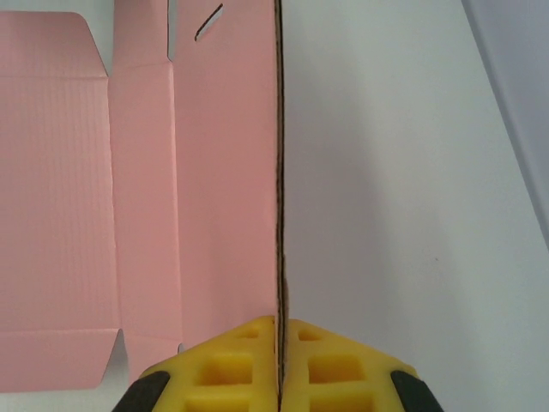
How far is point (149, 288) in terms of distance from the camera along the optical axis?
0.191 m

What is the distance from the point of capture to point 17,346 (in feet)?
0.633

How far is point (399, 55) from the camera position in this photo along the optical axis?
1.293ft

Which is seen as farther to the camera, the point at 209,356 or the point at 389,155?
the point at 389,155

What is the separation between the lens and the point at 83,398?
200 millimetres

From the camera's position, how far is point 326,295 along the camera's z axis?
279 mm

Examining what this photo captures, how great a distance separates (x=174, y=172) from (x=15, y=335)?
13.5cm

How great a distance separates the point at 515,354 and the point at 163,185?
36.6 cm

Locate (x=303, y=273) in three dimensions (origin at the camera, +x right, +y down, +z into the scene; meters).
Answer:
(0.022, 0.056, 0.277)

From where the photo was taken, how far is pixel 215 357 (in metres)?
0.071

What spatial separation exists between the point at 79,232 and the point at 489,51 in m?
0.538

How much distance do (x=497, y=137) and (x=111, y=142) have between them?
1.413ft

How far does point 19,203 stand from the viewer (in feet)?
0.644

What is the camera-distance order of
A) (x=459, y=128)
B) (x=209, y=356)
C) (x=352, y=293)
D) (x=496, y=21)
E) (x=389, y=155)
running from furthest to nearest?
(x=496, y=21)
(x=459, y=128)
(x=389, y=155)
(x=352, y=293)
(x=209, y=356)

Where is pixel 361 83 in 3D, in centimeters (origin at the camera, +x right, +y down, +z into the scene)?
(9.2, -13.2, 36.1)

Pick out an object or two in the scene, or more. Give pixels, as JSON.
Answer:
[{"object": "paper box", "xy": [228, 172]}]

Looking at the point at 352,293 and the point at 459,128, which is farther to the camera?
the point at 459,128

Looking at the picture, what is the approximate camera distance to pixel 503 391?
31.0 centimetres
